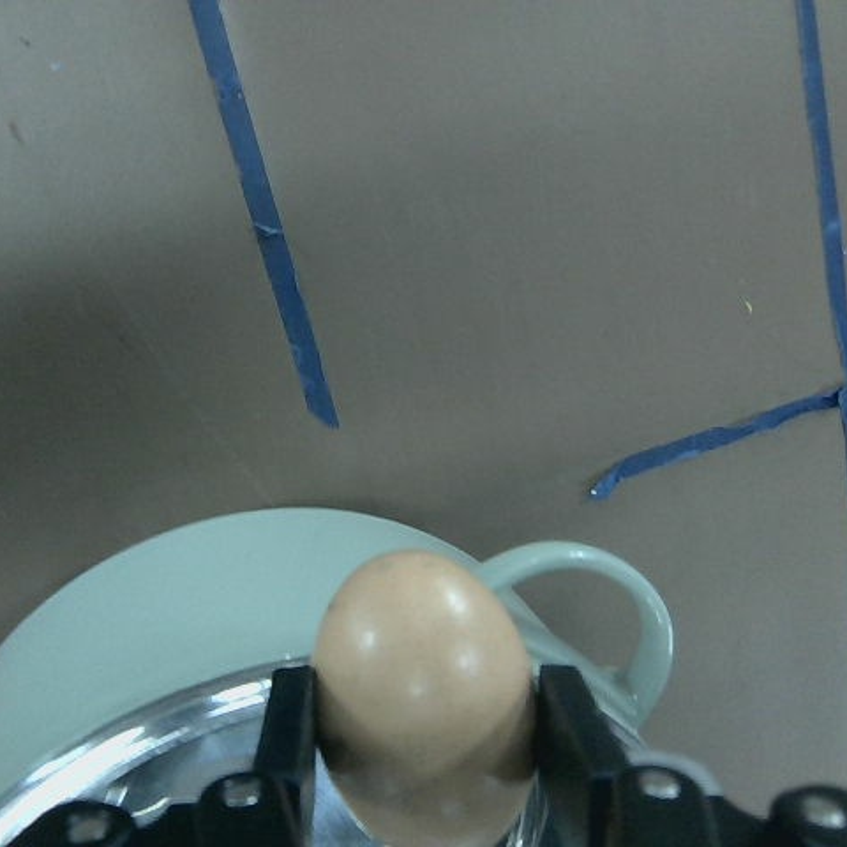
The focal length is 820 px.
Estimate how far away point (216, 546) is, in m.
0.271
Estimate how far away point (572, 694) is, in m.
0.143
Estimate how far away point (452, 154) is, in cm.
31.0
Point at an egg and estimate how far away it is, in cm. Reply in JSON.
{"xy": [420, 660], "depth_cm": 14.1}
